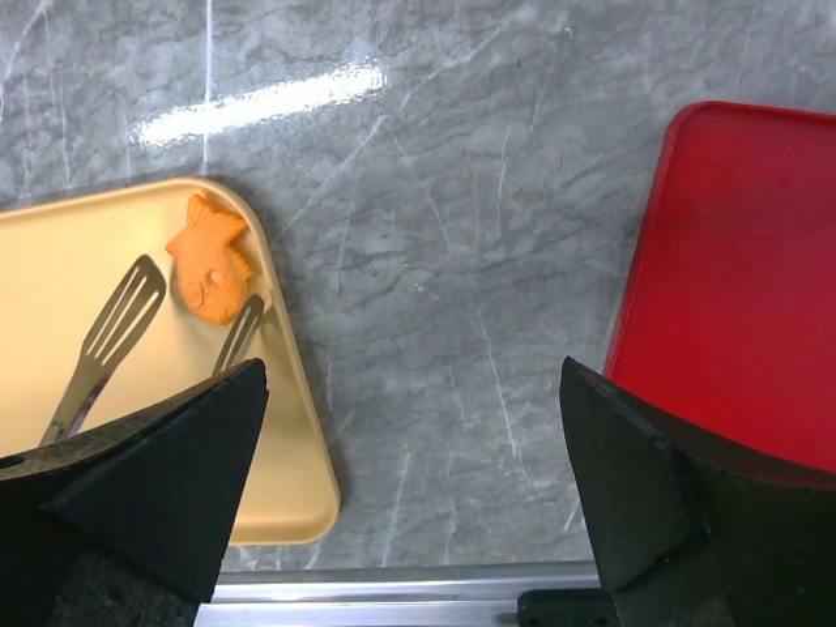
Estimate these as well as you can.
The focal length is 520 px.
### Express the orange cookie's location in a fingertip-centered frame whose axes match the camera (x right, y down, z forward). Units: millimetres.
(-100, -37, 103)

